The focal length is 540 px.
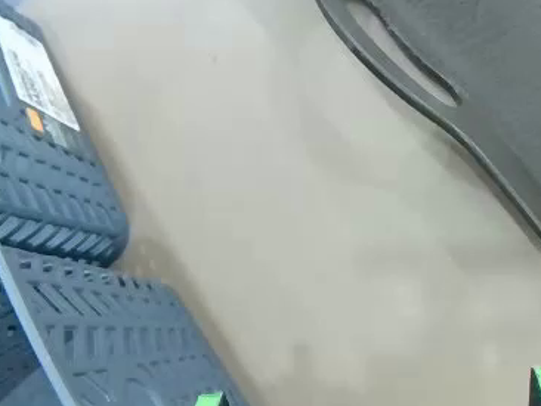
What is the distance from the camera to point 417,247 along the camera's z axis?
239mm

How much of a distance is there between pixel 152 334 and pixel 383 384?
0.349 ft

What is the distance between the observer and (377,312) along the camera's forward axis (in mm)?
240

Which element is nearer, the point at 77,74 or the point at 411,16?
the point at 411,16

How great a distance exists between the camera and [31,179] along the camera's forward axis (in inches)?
8.56

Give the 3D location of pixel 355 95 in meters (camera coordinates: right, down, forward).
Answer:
(0.041, -0.054, 0.261)

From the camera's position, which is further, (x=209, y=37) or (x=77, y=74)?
(x=77, y=74)

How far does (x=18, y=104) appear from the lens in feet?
0.80

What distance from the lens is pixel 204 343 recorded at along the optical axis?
0.849ft

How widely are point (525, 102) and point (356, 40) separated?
8.5 cm

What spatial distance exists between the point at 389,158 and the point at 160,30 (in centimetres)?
16.0

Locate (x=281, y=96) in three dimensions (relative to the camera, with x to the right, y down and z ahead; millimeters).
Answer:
(5, -55, 274)

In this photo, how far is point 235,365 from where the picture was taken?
0.26 meters

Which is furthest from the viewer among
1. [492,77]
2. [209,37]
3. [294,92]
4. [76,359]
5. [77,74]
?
[77,74]

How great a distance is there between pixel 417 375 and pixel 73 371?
152mm

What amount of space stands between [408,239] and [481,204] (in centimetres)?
3.7

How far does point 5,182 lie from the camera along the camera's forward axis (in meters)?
0.20

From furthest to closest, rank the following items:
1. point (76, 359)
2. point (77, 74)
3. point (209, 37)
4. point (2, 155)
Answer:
point (77, 74) > point (209, 37) > point (2, 155) > point (76, 359)

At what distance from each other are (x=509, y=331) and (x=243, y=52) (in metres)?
0.20

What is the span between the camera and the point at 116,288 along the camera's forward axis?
21.8 centimetres

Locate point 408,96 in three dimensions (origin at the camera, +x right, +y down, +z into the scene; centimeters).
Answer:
(5.7, -4.5, 21.6)

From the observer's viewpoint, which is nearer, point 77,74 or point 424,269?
point 424,269

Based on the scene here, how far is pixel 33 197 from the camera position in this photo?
212 millimetres
